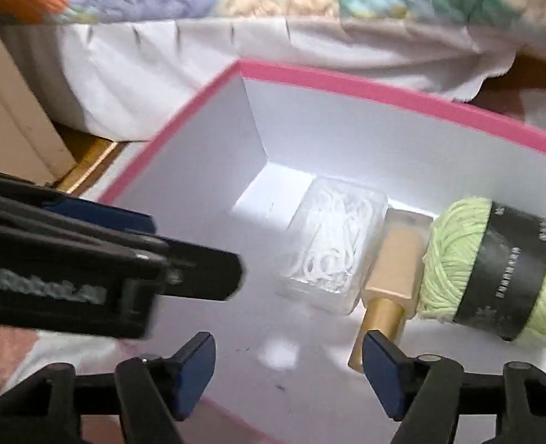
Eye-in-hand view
Q1. Determine whether the point at (471, 70) is positioned farther from the camera than the point at (419, 97). Reply YES or NO.
A1. YES.

Q2. Compute the norm of the vector from the point at (352, 420) to the point at (405, 315). [centimetres] Leave out the unit.
A2. 7.1

Q3. Determine whether the point at (352, 420) is located at a distance greater than 10 cm from the camera. Reply YES or NO.
A3. YES.

Q4. how far away is the point at (279, 244) from the camera in this shot
[centimetres] Leave out the unit.
A4. 30.3

Q5. Which one is less deep in the scene, the point at (71, 18) or the point at (531, 80)?
A5. point at (531, 80)

Q6. the depth at the point at (405, 315) (centimetres)? Leave out the unit.
A6. 23.3

